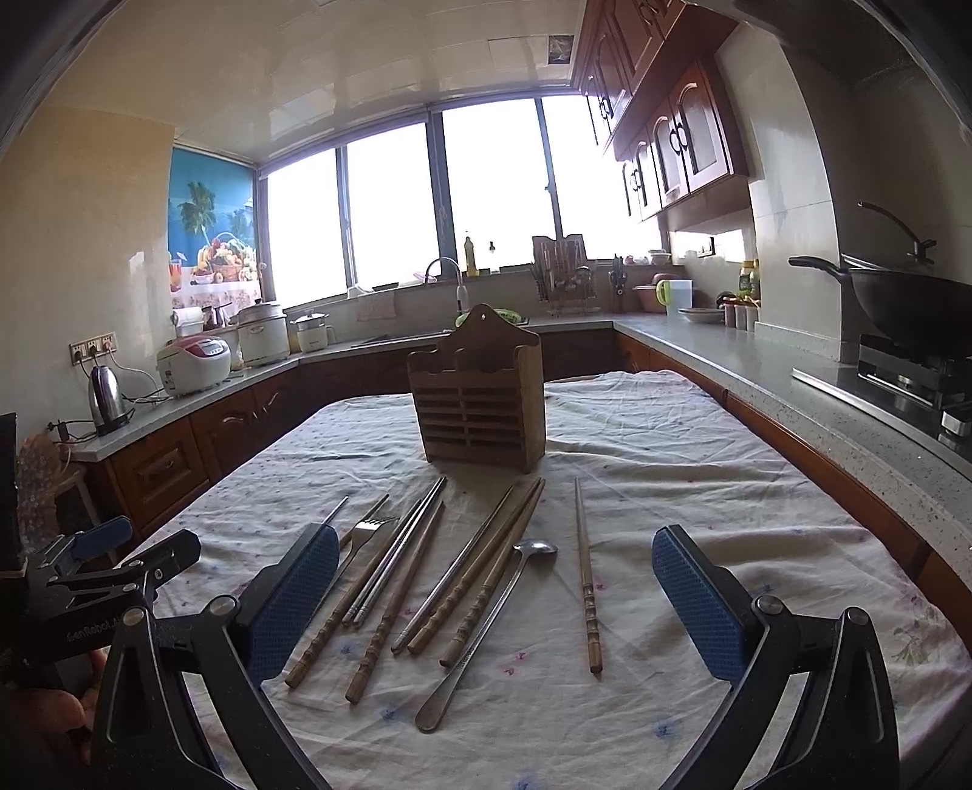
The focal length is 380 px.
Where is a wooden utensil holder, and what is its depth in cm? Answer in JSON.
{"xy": [477, 391], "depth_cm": 38.6}
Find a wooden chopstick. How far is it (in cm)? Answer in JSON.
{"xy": [366, 668], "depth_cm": 16.7}
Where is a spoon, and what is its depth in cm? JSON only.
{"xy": [430, 714], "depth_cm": 14.1}
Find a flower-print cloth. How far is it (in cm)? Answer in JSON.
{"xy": [656, 454], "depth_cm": 38.5}
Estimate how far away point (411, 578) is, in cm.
24.8
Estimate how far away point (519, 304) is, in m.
1.816
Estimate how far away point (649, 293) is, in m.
1.525
